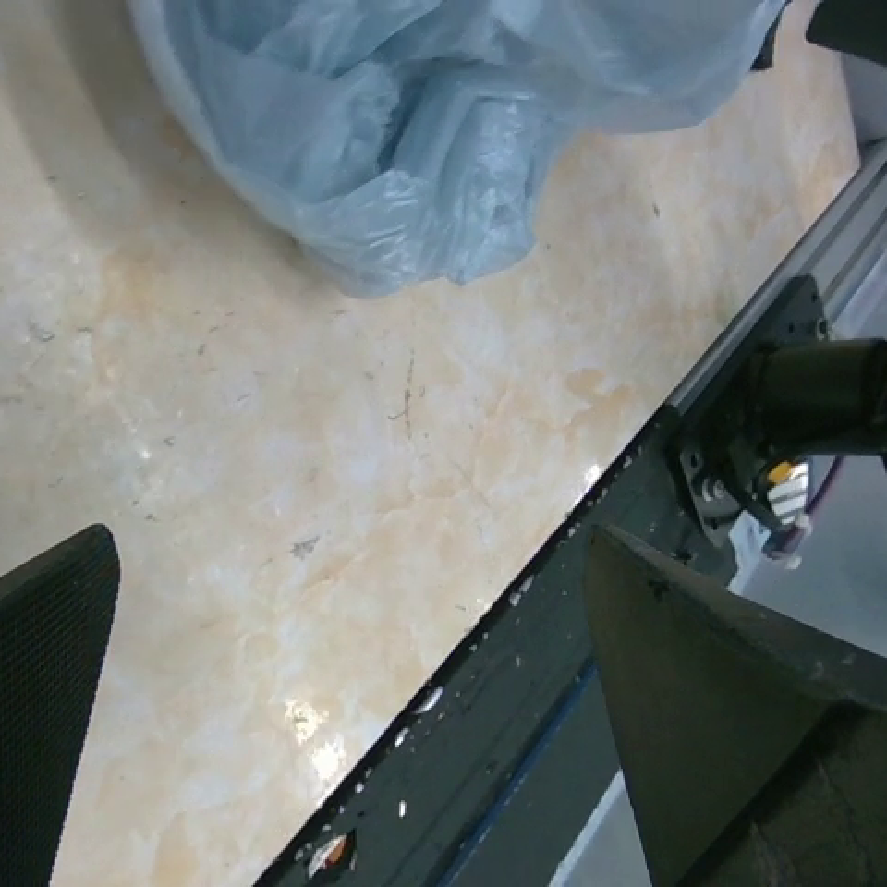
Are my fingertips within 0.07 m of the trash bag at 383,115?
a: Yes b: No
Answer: b
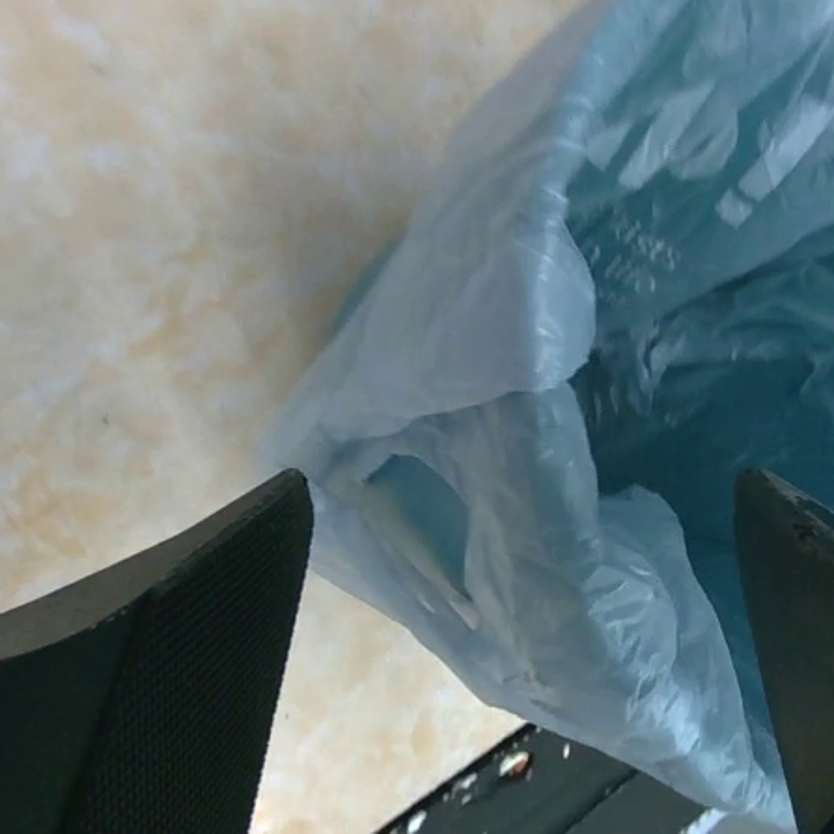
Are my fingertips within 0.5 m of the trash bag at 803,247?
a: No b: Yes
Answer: b
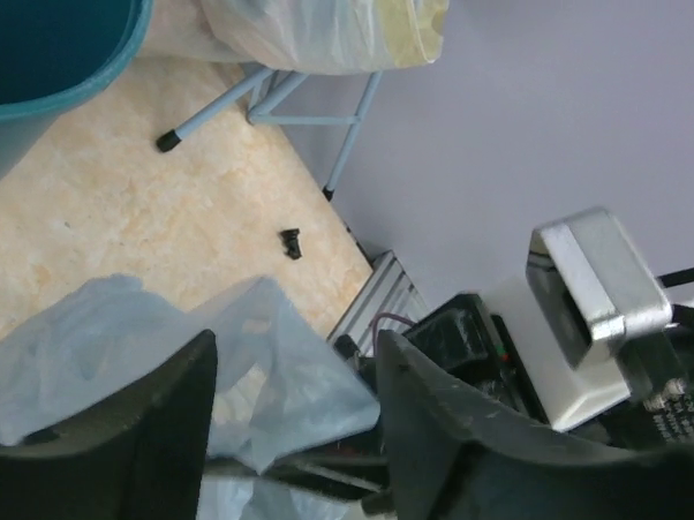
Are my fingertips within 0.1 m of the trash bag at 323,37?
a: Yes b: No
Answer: b
